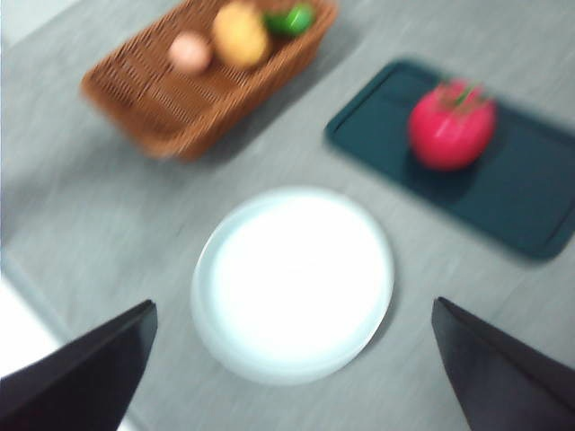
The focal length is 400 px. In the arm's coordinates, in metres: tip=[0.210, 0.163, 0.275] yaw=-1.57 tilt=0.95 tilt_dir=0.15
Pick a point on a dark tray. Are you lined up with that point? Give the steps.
Dark tray: at (530, 206)
Spot straight below the gripper: (354, 413)
Offset right in the picture ≈ 0.180 m
Offset up in the picture ≈ 0.176 m
Picture right, in the arm's axes = (cos(yaw), sin(yaw)) = (cos(-1.57), sin(-1.57)) = (0.001, -1.000)
Picture up, in the arm's axes = (-sin(yaw), cos(yaw)) = (1.000, 0.001)
Move = offset right * picture right + offset up * picture up = 0.180 * (0.001, -1.000) + 0.176 * (1.000, 0.001) = (0.176, -0.180) m
Target = tip + move = (0.210, 0.163) + (0.176, -0.180) = (0.386, -0.017) m
Length of the move = sqrt(0.176^2 + (-0.180)^2) = 0.252 m
Lined up (within 0.02 m)? 0.252 >= 0.02, so no
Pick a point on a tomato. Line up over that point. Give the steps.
Tomato: at (451, 124)
Spot straight below the gripper: (354, 413)
Offset right in the picture ≈ 0.110 m
Offset up in the picture ≈ 0.229 m
Picture right, in the arm's axes = (cos(yaw), sin(yaw)) = (cos(-1.57), sin(-1.57)) = (0.001, -1.000)
Picture up, in the arm's axes = (-sin(yaw), cos(yaw)) = (1.000, 0.001)
Move = offset right * picture right + offset up * picture up = 0.110 * (0.001, -1.000) + 0.229 * (1.000, 0.001) = (0.229, -0.110) m
Target = tip + move = (0.210, 0.163) + (0.229, -0.110) = (0.439, 0.053) m
Length of the move = sqrt(0.229^2 + (-0.110)^2) = 0.254 m
Lined up to begin with (within 0.02 m)? 0.254 >= 0.02, so no
